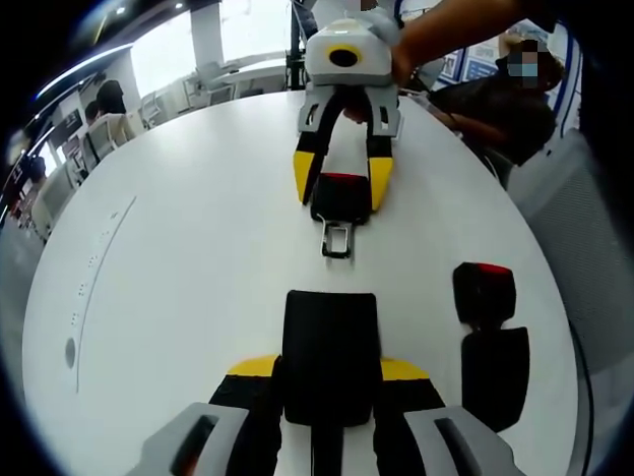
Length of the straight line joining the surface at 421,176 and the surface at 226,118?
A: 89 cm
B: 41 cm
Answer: B
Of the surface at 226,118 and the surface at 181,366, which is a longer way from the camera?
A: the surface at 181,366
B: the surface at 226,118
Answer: B
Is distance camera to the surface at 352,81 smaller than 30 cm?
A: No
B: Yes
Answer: B
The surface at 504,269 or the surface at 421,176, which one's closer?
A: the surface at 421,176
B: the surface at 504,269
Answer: B
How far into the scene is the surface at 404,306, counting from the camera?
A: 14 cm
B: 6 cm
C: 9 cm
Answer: A
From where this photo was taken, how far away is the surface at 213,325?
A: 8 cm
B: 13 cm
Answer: B
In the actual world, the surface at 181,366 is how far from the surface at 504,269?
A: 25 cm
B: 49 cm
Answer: A
